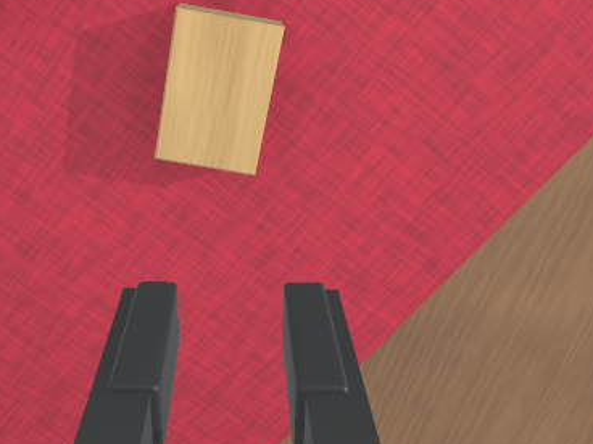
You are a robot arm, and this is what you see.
<question>How far left/right, up/down and in/out from the fingertips is the block at pixel x=218, y=89? Measure in cm.</question>
<answer>0.5 centimeters to the left, then 3.1 centimeters up, then 8.4 centimeters forward.</answer>
<question>How far left/right, up/down and in/out from the fingertips is pixel x=37, y=161? Measure in cm.</question>
<answer>7.1 centimeters to the left, then 0.0 centimeters up, then 10.1 centimeters forward.</answer>
<question>How far left/right, up/down and in/out from the fingertips is pixel x=195, y=142? Measure in cm.</question>
<answer>1.2 centimeters to the left, then 1.3 centimeters up, then 8.3 centimeters forward.</answer>
